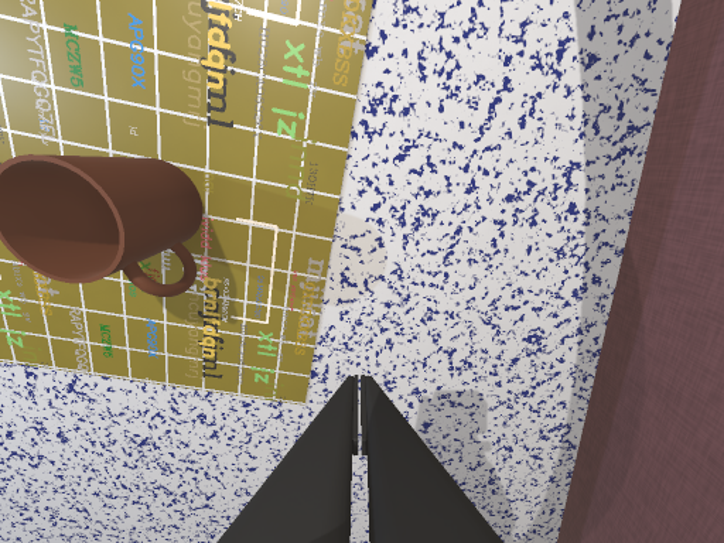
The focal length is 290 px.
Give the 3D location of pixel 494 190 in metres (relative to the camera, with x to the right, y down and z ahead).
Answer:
(0.122, -0.075, 0.271)

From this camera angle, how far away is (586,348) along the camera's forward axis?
33.2 cm

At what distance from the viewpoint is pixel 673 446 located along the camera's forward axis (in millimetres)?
337

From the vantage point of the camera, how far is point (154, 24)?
8.83 inches

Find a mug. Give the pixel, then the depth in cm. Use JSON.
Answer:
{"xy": [84, 225], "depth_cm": 23.2}

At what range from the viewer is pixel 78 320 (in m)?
0.310

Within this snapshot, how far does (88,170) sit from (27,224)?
70mm

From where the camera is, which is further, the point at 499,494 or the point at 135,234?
the point at 499,494

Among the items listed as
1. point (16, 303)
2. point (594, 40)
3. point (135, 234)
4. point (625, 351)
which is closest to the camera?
point (135, 234)

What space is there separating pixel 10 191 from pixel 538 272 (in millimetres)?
416

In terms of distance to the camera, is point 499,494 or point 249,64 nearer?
point 249,64

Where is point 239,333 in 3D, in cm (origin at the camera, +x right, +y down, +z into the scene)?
(-13.2, 6.6, 31.7)

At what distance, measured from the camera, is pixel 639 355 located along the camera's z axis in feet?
1.214

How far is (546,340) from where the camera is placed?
1.074ft

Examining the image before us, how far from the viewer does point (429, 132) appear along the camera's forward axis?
25.4 cm

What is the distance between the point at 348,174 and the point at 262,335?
7.56 inches

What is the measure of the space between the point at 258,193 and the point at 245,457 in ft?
1.116

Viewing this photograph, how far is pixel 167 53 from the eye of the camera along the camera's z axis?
0.230 meters
